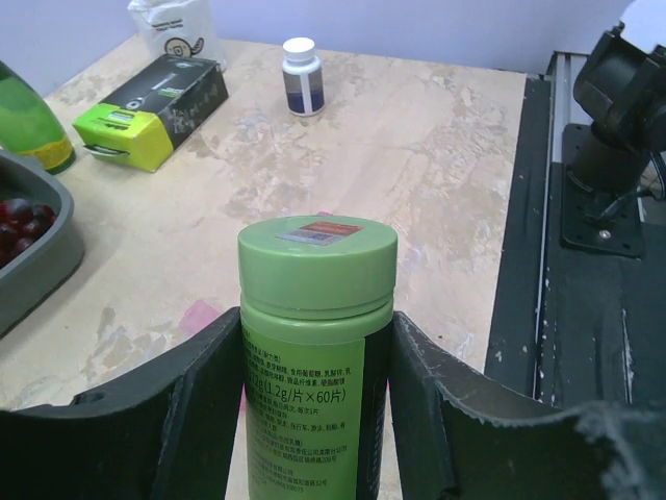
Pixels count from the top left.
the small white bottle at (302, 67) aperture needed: 1.8 inches.
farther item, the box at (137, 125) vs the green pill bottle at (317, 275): The box.
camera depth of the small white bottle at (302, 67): 19.8 inches.
